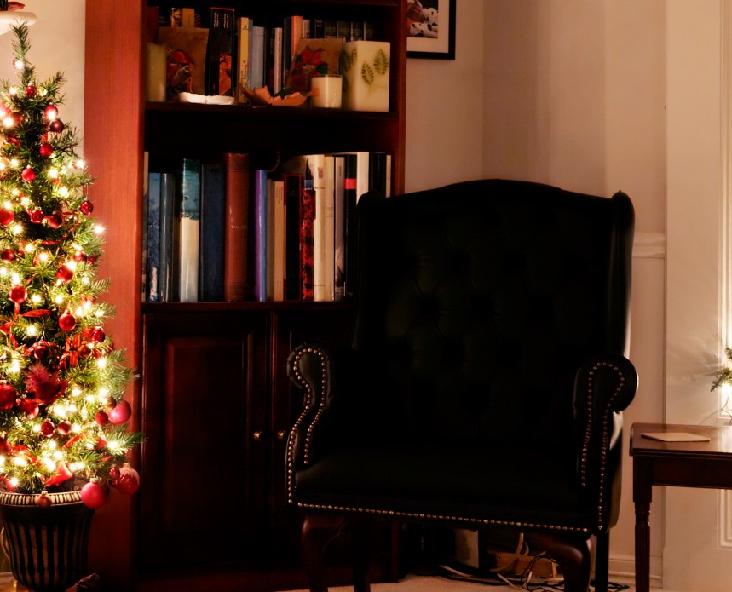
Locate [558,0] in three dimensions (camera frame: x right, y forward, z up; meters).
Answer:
(0.58, 4.51, 0.88)

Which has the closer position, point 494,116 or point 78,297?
point 78,297

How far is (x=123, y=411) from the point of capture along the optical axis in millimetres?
3768

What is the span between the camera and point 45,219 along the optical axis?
3674 millimetres

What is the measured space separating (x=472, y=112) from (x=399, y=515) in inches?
68.7

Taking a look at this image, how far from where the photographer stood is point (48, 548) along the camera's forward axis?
365 cm

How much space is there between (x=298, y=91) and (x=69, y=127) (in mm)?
639

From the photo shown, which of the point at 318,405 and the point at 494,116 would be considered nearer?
the point at 318,405

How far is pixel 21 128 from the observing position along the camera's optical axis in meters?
3.72

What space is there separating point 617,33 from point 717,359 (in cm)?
97

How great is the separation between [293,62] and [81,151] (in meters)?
0.65

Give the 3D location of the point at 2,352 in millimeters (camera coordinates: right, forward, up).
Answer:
(-884, 3673, -136)

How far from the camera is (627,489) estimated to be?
4500 mm

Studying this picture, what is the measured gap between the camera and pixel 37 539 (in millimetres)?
3652

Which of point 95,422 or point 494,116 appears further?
point 494,116

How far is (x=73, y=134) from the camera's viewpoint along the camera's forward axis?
4170 mm

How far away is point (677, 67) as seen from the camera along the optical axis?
426 cm

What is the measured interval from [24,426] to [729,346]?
1.95 m

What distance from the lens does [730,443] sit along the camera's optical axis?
3438 mm

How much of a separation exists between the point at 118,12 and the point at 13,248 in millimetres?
746

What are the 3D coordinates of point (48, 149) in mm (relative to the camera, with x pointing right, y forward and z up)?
(-787, 3717, 362)
